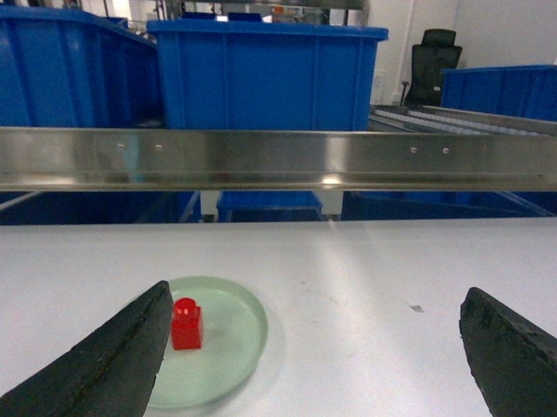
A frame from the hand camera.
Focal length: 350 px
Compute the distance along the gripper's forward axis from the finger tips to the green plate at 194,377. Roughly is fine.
Approx. 0.15 m.
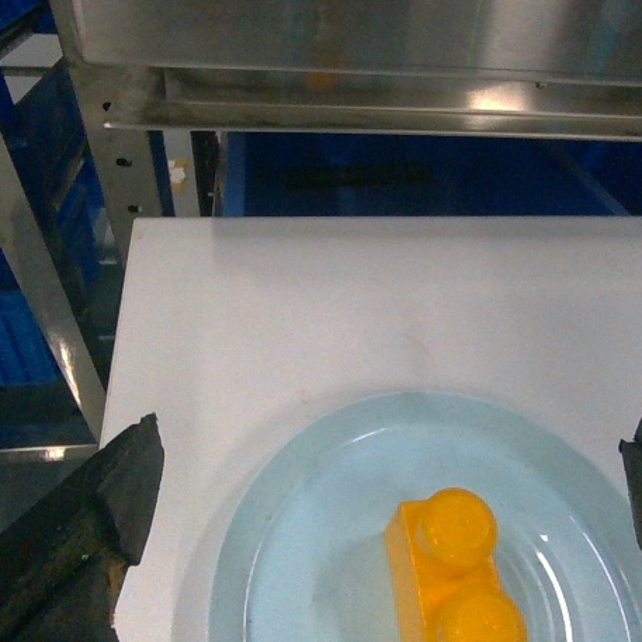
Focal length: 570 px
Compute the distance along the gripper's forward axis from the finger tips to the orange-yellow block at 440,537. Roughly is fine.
Approx. 0.05 m.
